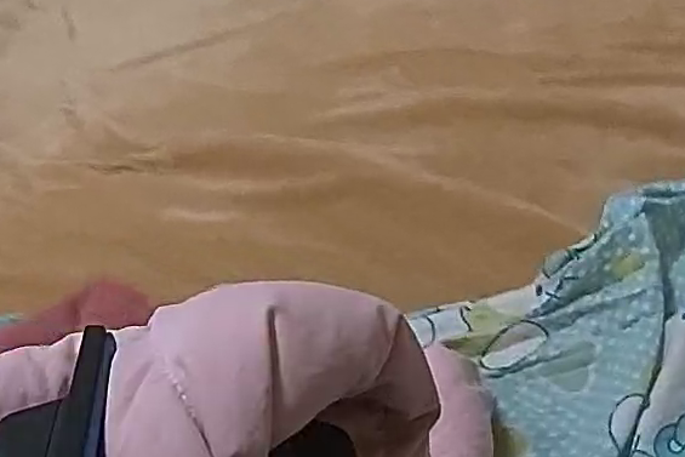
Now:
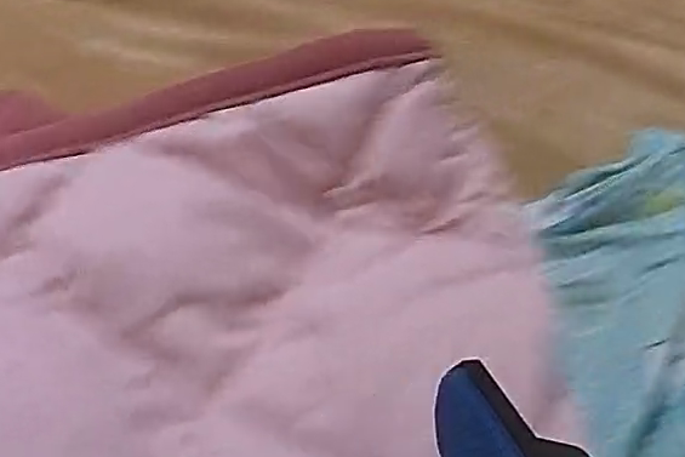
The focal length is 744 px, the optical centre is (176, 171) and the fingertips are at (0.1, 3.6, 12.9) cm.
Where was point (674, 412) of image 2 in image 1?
out of view
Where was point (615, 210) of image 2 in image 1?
[588, 282]
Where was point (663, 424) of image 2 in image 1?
out of view
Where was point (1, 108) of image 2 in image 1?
[92, 303]
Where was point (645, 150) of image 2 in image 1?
[610, 220]
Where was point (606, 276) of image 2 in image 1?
[585, 343]
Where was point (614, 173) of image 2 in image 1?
[583, 249]
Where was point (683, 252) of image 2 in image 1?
[652, 305]
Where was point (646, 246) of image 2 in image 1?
[619, 308]
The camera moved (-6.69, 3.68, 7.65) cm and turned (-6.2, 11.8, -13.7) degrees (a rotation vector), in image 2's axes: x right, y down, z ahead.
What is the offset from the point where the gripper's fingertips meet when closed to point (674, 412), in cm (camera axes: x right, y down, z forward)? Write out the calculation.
Match in image 1: out of view, so can't triangulate
Depth by eye ≈ 20.2 cm
Right of the camera ≈ 17.0 cm
Down from the camera ≈ 8.3 cm
From the fingertips = (right, down, depth) − fingertips = (17.0, 8.3, 20.2) − (0.1, 3.6, 12.9) = (16.9, 4.7, 7.3) cm
Between the fingers? no
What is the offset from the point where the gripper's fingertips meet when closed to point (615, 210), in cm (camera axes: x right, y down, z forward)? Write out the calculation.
Match in image 1: (588, 282)
Lens distortion: significant, but it mostly cancels in the depth
Corrected for the turn = (588, 282) rotated by (6.2, -11.8, 13.7) degrees = (378, 264)
Disparity in x = 378 − 615 = -237 px
Pixels from centre = 378 − 176 = 202 px
Depth = (focal length × move right − pixels from centre × move ahead) / disparity = (744 × (-6.69) − 202 × 7.65) / (-237) = (-4977.36 − 1545.3) / (-237) = -6522.66 / (-237) = 27.5 cm
Right of the camera ≈ 18.6 cm
Down from the camera ≈ 1.7 cm
From the fingertips = (right, down, depth) − fingertips = (18.6, 1.7, 27.5) − (0.1, 3.6, 12.9) = (18.5, -1.9, 14.6) cm
Between the fingers? no
